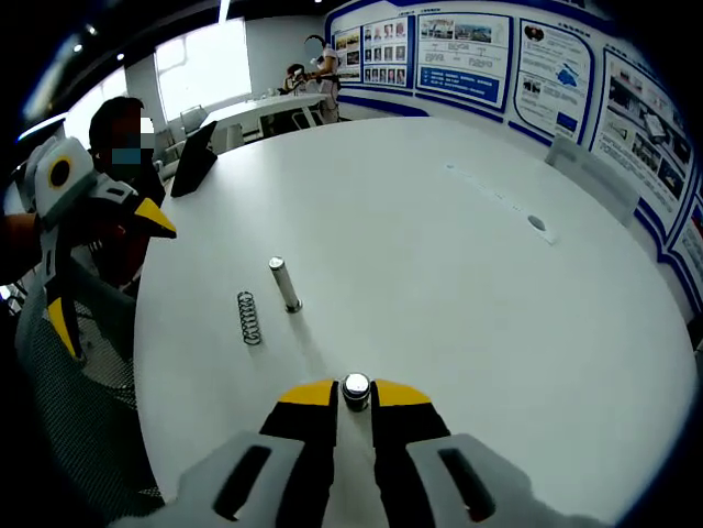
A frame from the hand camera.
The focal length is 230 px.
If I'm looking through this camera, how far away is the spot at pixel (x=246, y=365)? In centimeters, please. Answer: 16.8 centimetres
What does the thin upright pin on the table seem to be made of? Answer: It seems to be made of shiny metal.
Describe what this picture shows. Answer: A gripper with yellow-tipped fingers is at a white table with small parts on it, while people and wall posters are visible in the background.
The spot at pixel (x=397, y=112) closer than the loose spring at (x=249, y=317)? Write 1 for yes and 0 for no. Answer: 0
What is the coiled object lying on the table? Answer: A metal spring
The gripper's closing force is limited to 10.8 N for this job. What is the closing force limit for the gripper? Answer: The closing force limit is 10.8 N.
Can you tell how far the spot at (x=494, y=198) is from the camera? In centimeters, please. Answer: 34.7 centimetres
